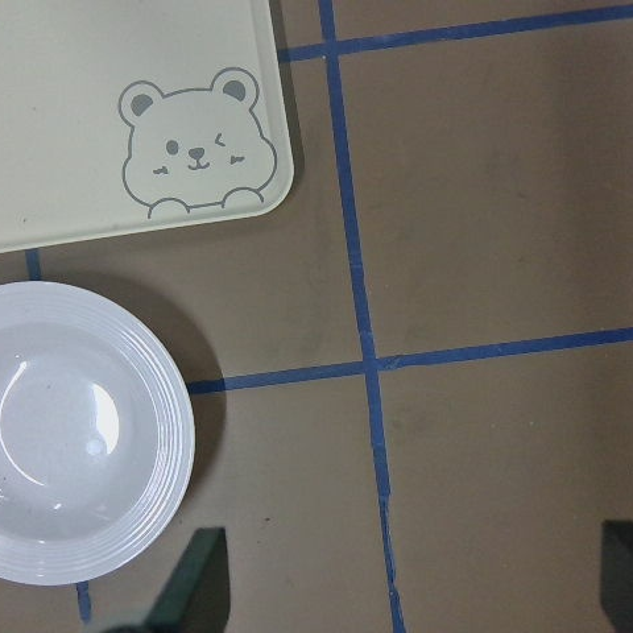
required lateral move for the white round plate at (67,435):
left
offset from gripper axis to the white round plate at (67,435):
left 24.2 centimetres and down 6.9 centimetres
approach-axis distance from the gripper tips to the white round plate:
30.6 centimetres
